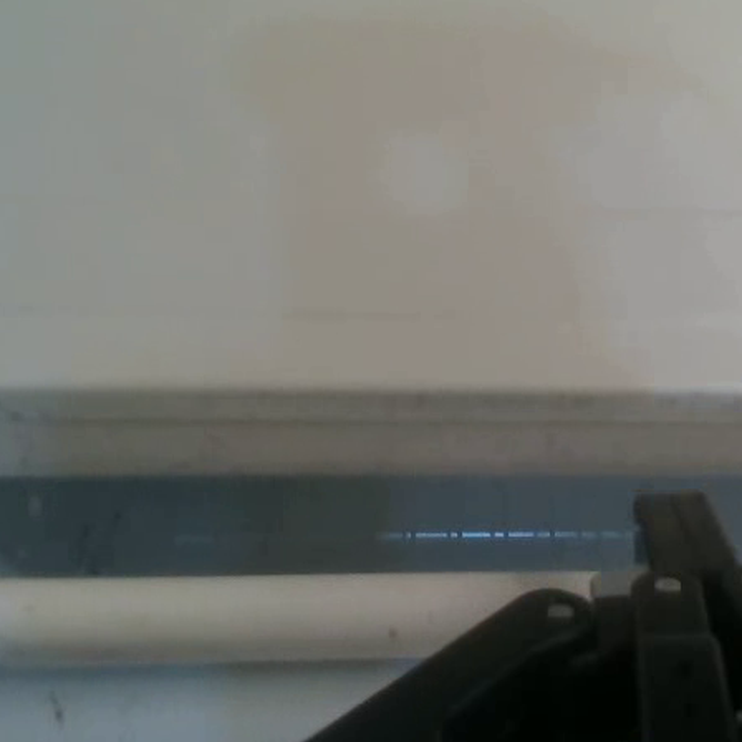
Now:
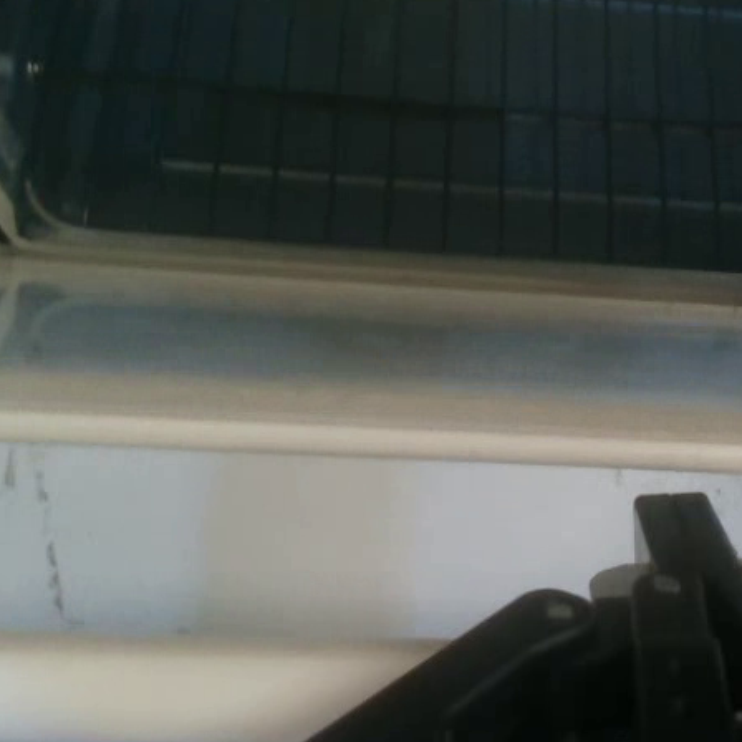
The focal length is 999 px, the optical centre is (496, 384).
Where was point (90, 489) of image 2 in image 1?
out of view
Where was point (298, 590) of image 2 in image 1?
out of view
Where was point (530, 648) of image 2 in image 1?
moved
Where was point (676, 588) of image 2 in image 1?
on the gripper
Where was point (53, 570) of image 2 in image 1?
out of view
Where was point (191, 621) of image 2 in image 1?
out of view
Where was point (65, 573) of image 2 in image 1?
out of view
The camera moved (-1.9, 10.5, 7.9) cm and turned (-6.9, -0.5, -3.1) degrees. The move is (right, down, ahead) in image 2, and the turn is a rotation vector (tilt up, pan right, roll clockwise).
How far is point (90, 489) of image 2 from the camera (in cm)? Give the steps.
Match in image 1: out of view, so can't triangulate
Depth: about 39.7 cm
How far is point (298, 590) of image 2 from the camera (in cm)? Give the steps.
Match in image 1: out of view, so can't triangulate
Depth: about 39.2 cm
